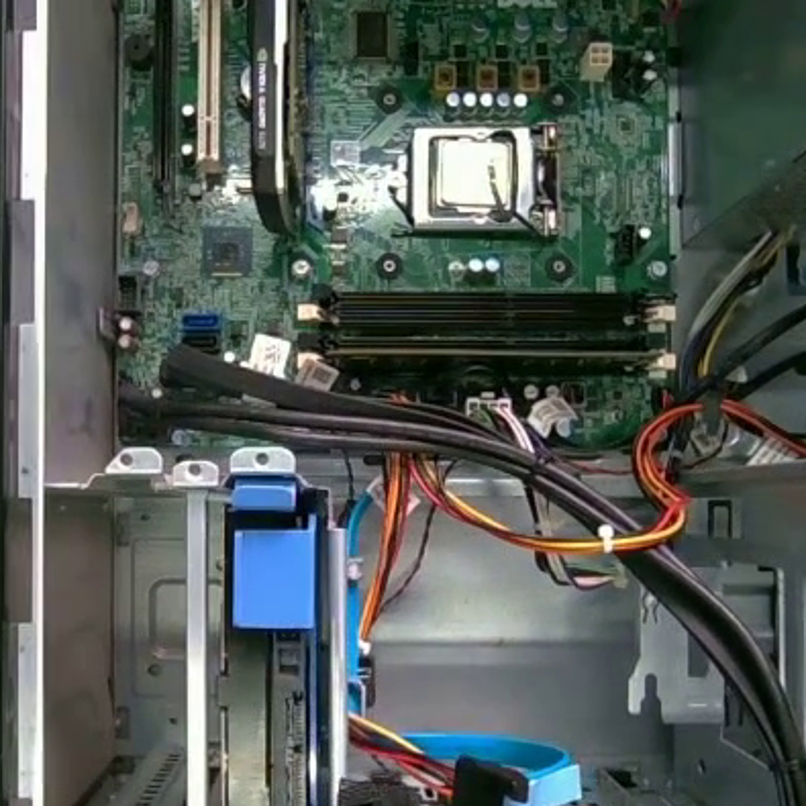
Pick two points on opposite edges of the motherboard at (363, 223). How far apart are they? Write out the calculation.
True size ≈ 24.3 cm
Endpoints: (119, 223), (670, 223)
Apparent size = 670 - 119 = 551 px
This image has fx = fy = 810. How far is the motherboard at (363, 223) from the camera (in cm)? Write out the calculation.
Distance from the camera = focal length × true size / apparent size = 810 × 24.3 / 551 = 35.7 cm
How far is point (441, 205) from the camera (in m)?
0.351
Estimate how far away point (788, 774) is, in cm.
23.3
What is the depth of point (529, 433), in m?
0.311
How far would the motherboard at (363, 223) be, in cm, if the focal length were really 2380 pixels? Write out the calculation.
Distance from the camera = focal length × true size / apparent size = 2380 × 24.3 / 551 = 105.0 cm
